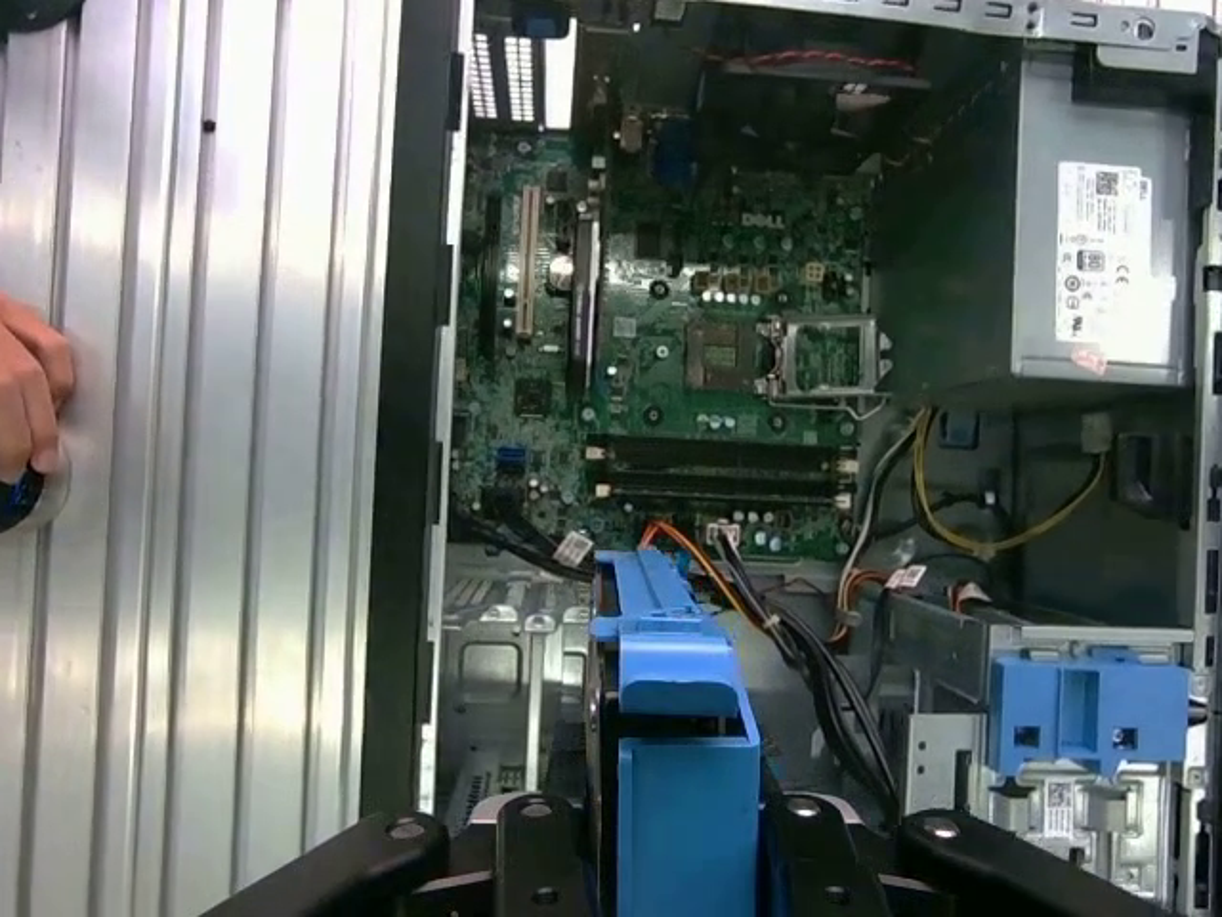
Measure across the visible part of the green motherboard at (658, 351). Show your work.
Physical span ≈ 20.0 cm
Edges: (646, 521), (671, 188)
Span in the image = √((671 - 646)² + (521 - 188)²) = 334 px
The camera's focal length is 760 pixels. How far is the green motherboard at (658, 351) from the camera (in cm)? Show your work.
Distance = focal length · physical span / span in the image = 760 · 20.0 / 334 = 45.5 cm
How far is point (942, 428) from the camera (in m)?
0.47
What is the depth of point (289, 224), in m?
0.45
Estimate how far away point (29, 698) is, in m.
0.43
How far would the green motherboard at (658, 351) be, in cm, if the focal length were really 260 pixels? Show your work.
Distance = focal length · physical span / span in the image = 260 · 20.0 / 334 = 15.6 cm
